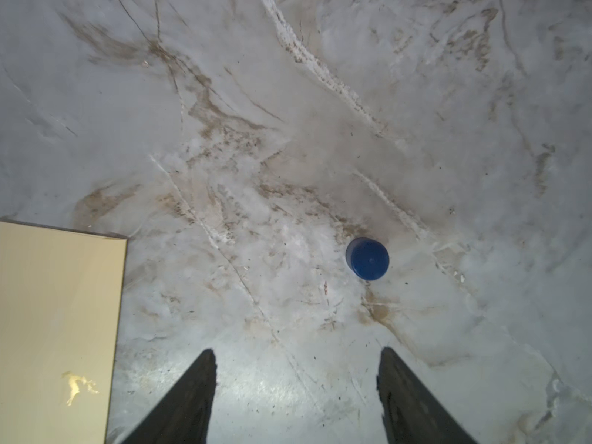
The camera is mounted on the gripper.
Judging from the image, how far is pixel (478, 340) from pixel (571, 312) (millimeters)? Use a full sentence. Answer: Taking depth into account, pixel (478, 340) and pixel (571, 312) are 66 mm apart.
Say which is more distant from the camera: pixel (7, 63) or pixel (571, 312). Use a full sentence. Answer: When pixel (7, 63) and pixel (571, 312) are compared by camera distance, the farther is pixel (7, 63).
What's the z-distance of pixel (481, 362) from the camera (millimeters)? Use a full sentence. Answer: From the viewpoint of this photo, pixel (481, 362) is 179 mm away.
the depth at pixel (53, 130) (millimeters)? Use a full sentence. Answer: The z-distance from the camera to pixel (53, 130) is 202 mm.
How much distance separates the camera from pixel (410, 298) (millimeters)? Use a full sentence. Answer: Measured from the camera, pixel (410, 298) is 182 mm away.
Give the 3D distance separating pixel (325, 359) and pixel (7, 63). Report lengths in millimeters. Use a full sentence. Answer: From pixel (325, 359) to pixel (7, 63) it is 338 mm.
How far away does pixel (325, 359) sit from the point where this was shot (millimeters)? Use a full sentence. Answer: The depth of pixel (325, 359) is 187 mm.
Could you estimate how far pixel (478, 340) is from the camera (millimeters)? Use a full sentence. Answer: Pixel (478, 340) appears at a camera distance of 179 mm.
